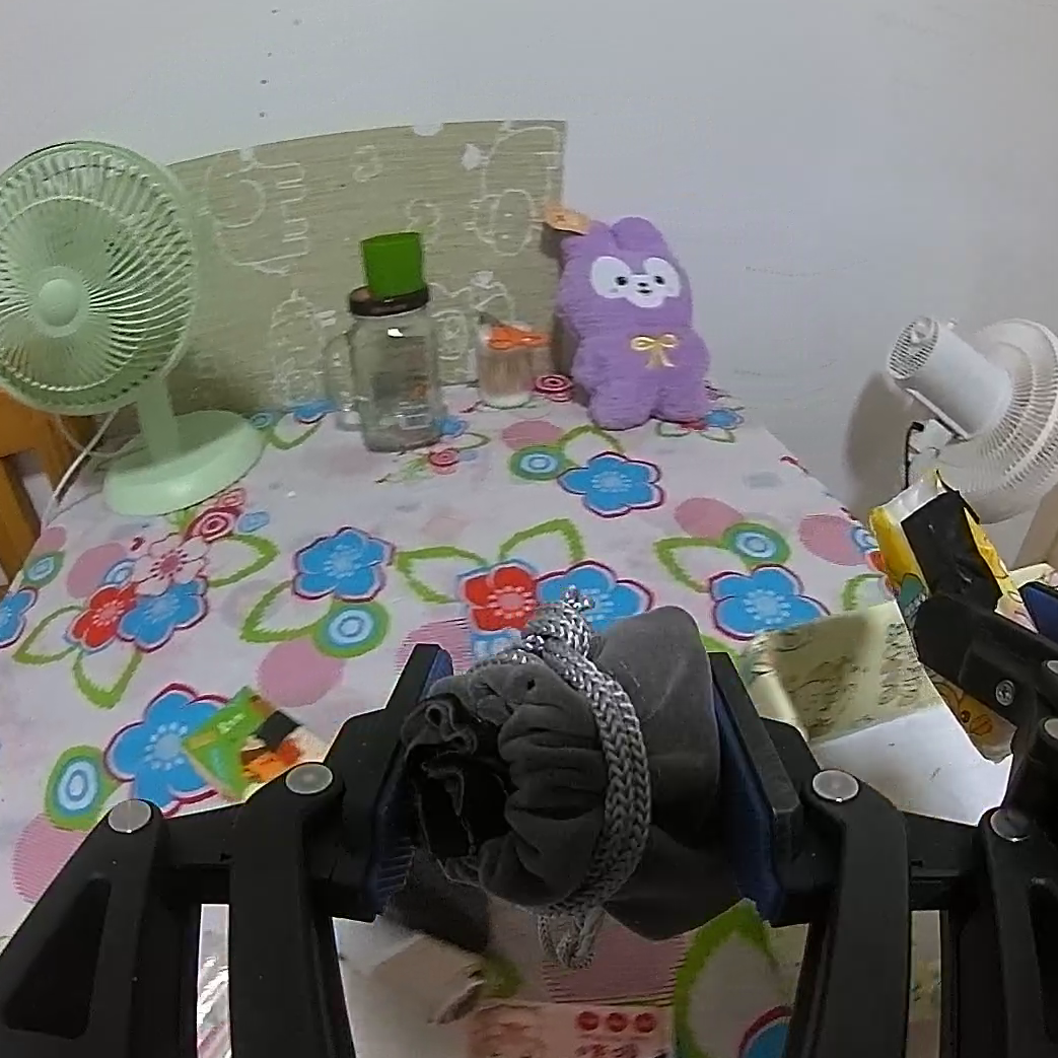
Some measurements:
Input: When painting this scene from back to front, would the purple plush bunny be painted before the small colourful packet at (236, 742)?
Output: yes
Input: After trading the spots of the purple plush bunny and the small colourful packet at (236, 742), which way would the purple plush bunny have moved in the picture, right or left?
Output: left
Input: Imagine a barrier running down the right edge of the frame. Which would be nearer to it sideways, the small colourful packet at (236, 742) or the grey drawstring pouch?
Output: the grey drawstring pouch
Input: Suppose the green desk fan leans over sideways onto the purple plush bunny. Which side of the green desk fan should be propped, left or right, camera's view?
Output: right
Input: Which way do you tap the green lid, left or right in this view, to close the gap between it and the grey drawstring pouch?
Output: right
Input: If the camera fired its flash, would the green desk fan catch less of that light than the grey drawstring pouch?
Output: yes
